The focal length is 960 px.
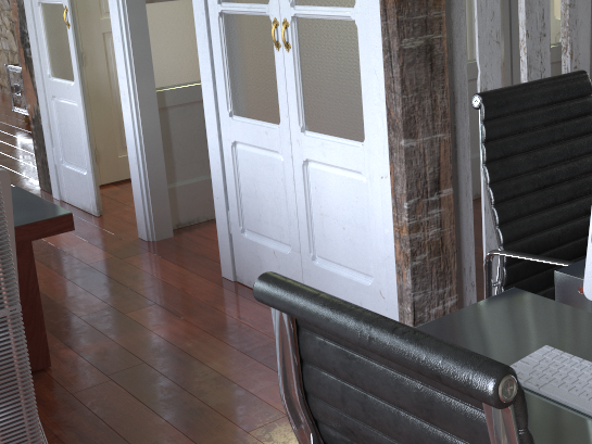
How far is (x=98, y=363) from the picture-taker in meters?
3.50

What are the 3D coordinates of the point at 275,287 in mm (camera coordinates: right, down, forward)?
(-25, 80, 1206)

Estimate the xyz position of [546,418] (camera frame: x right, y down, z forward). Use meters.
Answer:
(0.36, 0.29, 1.40)

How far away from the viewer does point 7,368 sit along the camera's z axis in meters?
2.16

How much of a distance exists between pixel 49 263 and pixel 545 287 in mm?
2827

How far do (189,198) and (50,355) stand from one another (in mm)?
1545

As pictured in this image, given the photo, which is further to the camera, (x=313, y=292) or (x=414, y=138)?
(x=414, y=138)

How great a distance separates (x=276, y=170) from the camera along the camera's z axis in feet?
12.2

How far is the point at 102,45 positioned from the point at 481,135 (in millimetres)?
3879

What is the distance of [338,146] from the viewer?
3312mm

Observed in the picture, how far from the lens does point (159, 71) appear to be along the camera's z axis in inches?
187

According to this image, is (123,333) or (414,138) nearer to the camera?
(414,138)

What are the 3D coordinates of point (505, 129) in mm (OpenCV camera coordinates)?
(524, -231, 2370)

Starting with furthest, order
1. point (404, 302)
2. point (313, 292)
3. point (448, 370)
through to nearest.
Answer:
point (404, 302) → point (313, 292) → point (448, 370)

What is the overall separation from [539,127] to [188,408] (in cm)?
144

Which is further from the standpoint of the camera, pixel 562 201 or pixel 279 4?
pixel 279 4

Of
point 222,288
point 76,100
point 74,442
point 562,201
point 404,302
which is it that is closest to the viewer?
point 562,201

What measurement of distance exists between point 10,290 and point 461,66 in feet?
4.48

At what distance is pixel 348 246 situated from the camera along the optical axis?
3.43 metres

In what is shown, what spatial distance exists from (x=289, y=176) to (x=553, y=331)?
6.68 ft

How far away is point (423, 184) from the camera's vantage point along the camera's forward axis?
8.72 ft

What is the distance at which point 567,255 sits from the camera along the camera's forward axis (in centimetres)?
247

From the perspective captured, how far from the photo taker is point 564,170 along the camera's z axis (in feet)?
8.14
